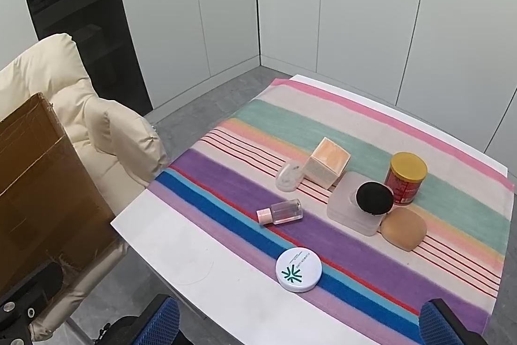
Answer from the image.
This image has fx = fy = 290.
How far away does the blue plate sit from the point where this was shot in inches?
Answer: not in frame
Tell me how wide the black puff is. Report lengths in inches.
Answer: approximately 2.1 inches
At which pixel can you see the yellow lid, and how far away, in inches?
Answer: (405,178), 14.9 inches
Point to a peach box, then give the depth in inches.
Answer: (327,163), 15.9 inches
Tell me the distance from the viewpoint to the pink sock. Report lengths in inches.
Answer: pink sock not visible
